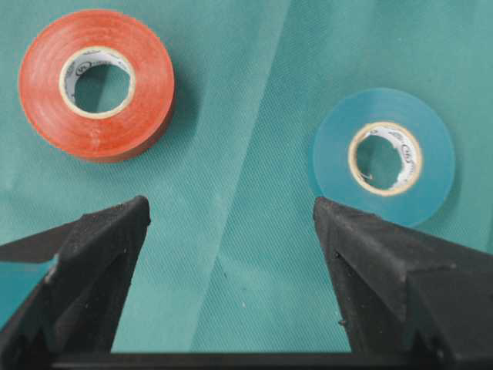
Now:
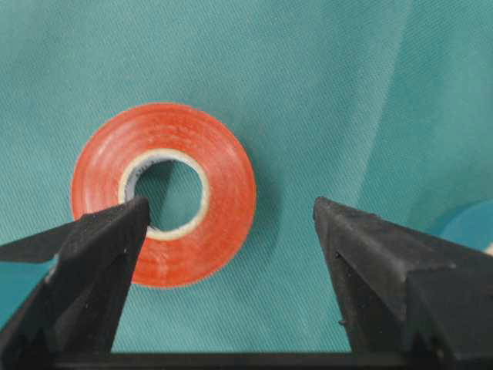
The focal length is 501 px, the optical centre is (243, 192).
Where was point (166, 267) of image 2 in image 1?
[98, 141]
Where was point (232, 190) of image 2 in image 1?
[154, 79]
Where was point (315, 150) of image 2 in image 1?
[228, 57]
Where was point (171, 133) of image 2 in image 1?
[104, 34]
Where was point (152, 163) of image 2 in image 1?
[91, 65]
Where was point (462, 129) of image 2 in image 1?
[349, 42]
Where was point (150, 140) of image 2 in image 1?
[86, 39]
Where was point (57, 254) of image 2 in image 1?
on the gripper
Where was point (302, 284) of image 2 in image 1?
[216, 165]
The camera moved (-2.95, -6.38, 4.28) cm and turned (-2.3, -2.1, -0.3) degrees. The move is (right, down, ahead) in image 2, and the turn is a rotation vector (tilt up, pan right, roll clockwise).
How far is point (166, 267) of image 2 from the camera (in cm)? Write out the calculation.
In image 1: (98, 141)
Lens distortion: small
With the camera's turn undone = (98, 141) rotated by (2.3, 2.1, 0.3) degrees = (117, 120)
Disparity in y = 120 - 267 = -147 px
Pixels from centre = 120 - 192 = -72 px
Depth = (focal length * move down - pixels from centre * move ahead) / disparity = (501 * (-6.38) - (-72) * 4.28) / (-147) = (-3196.38 - (-308.16)) / (-147) = -2888.22 / (-147) = 19.6 cm
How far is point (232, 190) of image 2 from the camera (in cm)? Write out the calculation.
In image 1: (154, 79)
Lens distortion: small
With the camera's turn undone = (154, 79) rotated by (2.3, 2.1, 0.3) degrees = (173, 58)
Disparity in y = 58 - 190 = -132 px
Pixels from centre = 58 - 192 = -134 px
Depth = (focal length * move down - pixels from centre * move ahead) / disparity = (501 * (-6.38) - (-134) * 4.28) / (-132) = (-3196.38 - (-573.52)) / (-132) = -2622.86 / (-132) = 19.9 cm
